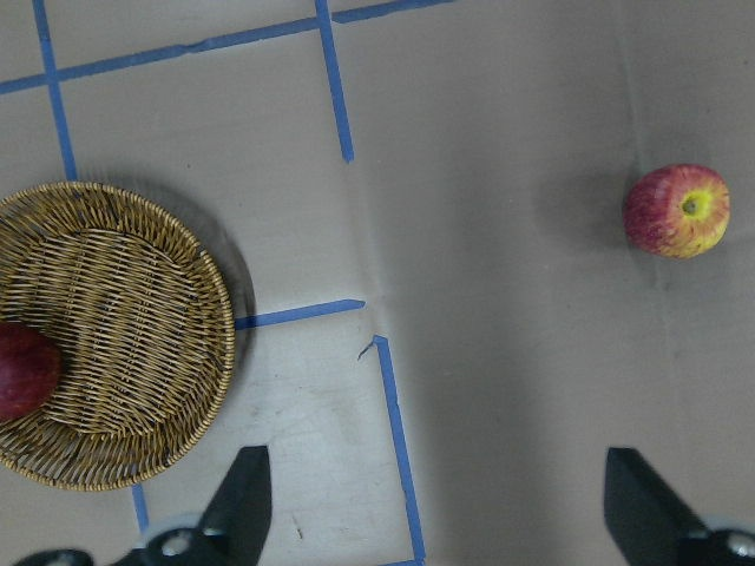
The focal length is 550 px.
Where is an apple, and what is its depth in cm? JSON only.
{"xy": [677, 209], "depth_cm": 39.8}
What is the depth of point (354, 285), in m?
0.47
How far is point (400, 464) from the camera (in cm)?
48.1
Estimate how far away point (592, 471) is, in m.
0.48
